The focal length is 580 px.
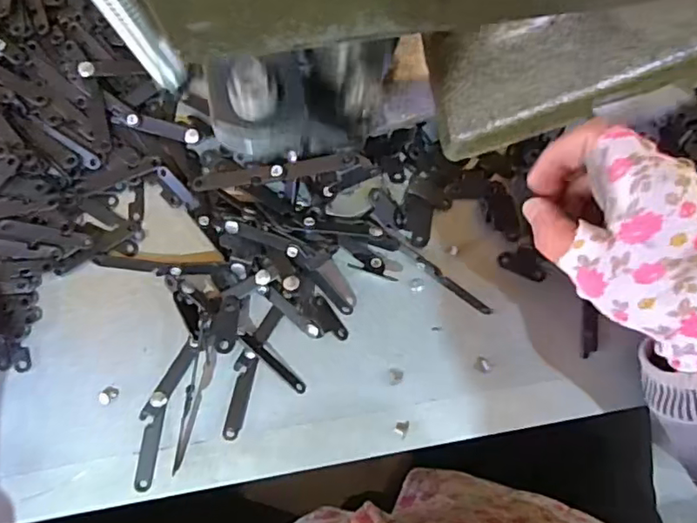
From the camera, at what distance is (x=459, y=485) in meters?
0.439

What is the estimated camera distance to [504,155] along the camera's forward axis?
0.349 metres

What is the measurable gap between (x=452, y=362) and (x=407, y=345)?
0.028 meters

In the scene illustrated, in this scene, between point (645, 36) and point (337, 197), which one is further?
point (337, 197)

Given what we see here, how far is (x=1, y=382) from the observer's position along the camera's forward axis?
12.89 inches

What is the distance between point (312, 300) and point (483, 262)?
102 mm

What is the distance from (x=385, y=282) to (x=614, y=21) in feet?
0.706

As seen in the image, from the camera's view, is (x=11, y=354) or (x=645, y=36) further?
(x=11, y=354)

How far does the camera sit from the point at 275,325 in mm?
332

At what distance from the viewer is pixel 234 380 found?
326mm

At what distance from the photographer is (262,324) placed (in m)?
0.331

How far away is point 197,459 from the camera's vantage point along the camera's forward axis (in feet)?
1.050

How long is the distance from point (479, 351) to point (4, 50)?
325 millimetres

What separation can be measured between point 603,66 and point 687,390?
0.199 meters

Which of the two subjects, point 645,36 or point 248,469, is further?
point 248,469

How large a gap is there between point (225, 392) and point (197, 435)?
0.028 m

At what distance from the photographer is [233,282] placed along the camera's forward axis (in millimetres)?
327

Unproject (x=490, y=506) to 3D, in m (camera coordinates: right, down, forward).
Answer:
(0.102, 0.176, 0.415)

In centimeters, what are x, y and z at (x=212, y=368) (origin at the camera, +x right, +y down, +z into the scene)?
(-7.6, 6.0, 32.9)

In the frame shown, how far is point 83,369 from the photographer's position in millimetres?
329

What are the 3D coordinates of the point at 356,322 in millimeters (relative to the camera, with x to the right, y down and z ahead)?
(5, 35, 334)
